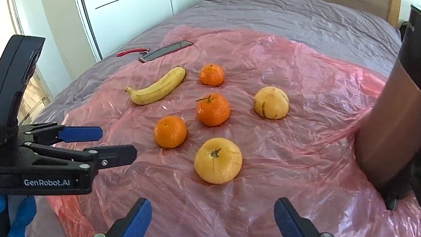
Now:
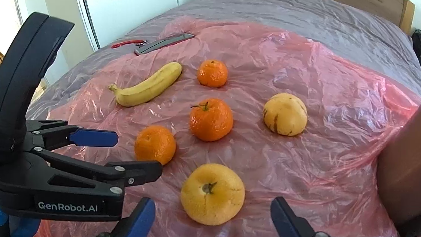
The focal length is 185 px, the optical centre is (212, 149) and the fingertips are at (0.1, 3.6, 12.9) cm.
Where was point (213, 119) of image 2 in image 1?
[215, 108]
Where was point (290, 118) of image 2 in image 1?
[274, 104]
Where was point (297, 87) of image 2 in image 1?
[281, 82]
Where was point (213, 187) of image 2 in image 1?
[218, 152]
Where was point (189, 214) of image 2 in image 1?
[201, 176]
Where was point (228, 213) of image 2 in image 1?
[231, 170]
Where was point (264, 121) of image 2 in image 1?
[254, 109]
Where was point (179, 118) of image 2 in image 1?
[187, 110]
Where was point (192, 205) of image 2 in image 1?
[203, 166]
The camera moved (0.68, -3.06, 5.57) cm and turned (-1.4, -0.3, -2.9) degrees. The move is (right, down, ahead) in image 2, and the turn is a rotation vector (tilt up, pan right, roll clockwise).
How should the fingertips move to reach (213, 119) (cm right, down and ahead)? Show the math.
In image 1: (215, 108)
Lens distortion: small
Corrected for the turn = (215, 108) rotated by (1.4, 0.3, 2.9) degrees = (218, 103)
Disparity in y = 103 - 119 = -16 px
Pixels from centre = 103 - 149 = -46 px
Depth = (focal length × move down - pixels from centre × move ahead) / disparity = (185 × (-3.06) - (-46) × 5.57) / (-16) = (-566.1 - (-256.22)) / (-16) = -309.88 / (-16) = 19.4 cm
Right of the camera = (x - centre x) × depth / focal length = (213 - 212) × 19.4 / 185 = 0.1 cm
Down from the camera = (y - centre y) × depth / focal length = (119 - 149) × 19.4 / 185 = -3.1 cm
From the fingertips = (right, down, depth) - fingertips = (0.1, -3.1, 19.4) - (0.1, 3.6, 12.9) = (0.0, -6.7, 6.5) cm
Is that point where the fingertips would close? no
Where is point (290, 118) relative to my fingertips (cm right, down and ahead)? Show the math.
In image 1: (274, 104)
Lens distortion: small
Corrected for the turn = (274, 104) rotated by (1.4, 0.3, 2.9) degrees = (278, 102)
Disparity in y = 102 - 118 = -16 px
Pixels from centre = 102 - 149 = -47 px
Depth = (focal length × move down - pixels from centre × move ahead) / disparity = (185 × (-3.06) - (-47) × 5.57) / (-16) = (-566.1 - (-261.79)) / (-16) = -304.31 / (-16) = 19.0 cm
Right of the camera ≈ 8.6 cm
Down from the camera ≈ -3.4 cm
From the fingertips = (right, down, depth) - fingertips = (8.6, -3.4, 19.0) - (0.1, 3.6, 12.9) = (8.5, -7.0, 6.1) cm
Is that point where the fingertips would close? no
